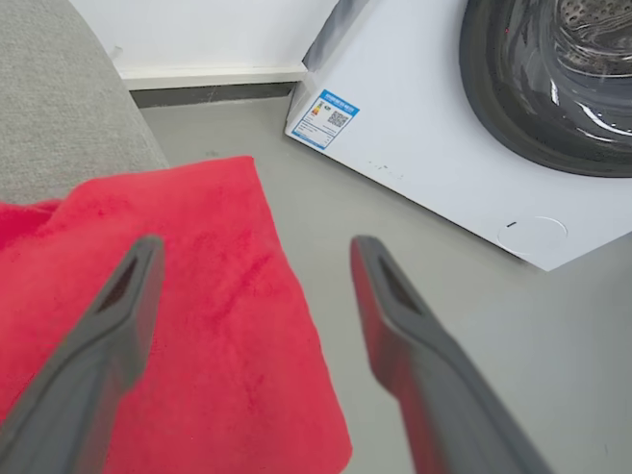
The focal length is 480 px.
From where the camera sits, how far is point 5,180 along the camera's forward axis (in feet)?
0.593

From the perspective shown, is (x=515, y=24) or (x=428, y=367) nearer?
(x=428, y=367)

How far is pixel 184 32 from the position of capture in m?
0.602

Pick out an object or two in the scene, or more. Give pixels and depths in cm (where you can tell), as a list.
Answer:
- grey floor (561, 381)
- white washing machine (406, 131): 78.3 cm

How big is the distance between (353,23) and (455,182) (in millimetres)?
316

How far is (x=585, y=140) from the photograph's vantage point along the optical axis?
0.665 metres

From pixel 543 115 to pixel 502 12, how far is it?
0.157 meters

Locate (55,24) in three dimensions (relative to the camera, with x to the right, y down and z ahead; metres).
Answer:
(-0.157, -0.129, 0.261)

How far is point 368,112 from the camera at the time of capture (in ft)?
2.522

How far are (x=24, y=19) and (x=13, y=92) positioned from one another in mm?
68

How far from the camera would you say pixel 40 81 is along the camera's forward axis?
0.736ft

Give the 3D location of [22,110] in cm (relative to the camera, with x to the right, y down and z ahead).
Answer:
(-14.0, -6.1, 20.6)

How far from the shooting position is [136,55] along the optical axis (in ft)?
1.931

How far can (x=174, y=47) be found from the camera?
0.613 metres

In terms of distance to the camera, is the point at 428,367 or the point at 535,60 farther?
the point at 535,60

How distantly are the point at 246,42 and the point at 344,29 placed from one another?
14.9 centimetres

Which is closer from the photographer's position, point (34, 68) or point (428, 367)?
point (428, 367)

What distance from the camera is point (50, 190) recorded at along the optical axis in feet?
0.627
